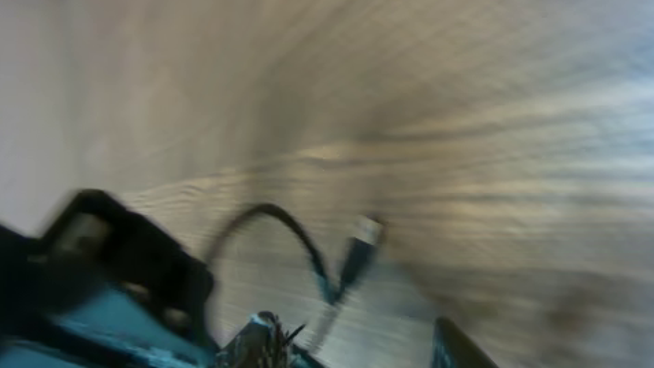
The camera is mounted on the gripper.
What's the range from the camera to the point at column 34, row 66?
0.826 metres
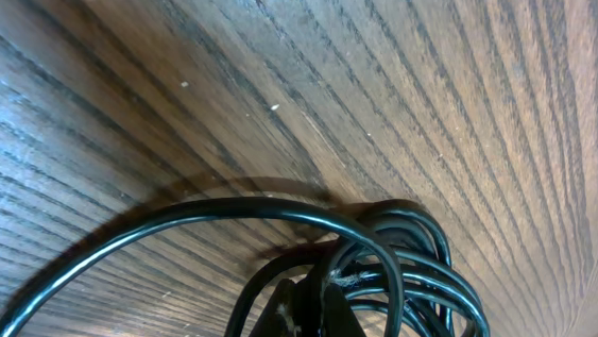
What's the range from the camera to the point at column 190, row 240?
0.092 metres
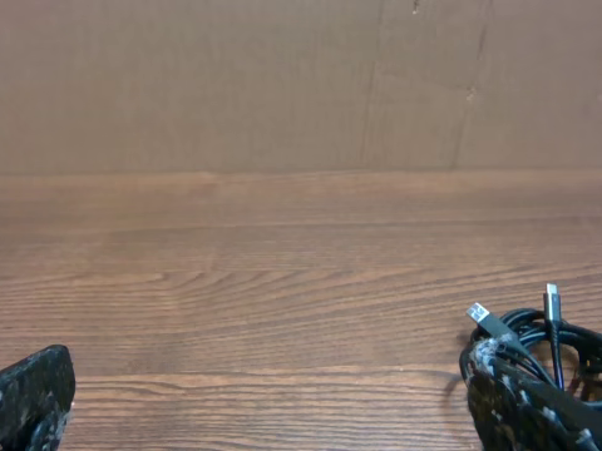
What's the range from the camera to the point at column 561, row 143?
0.643 metres
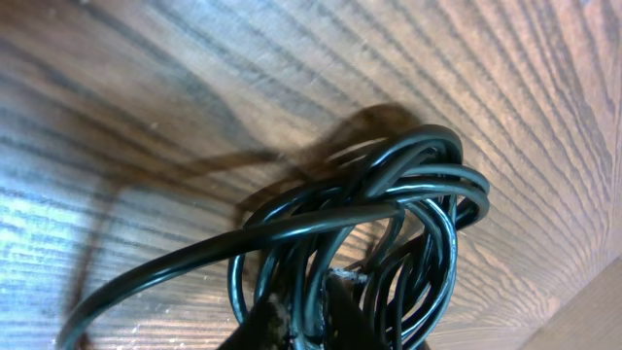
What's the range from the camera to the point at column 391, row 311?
0.138 metres
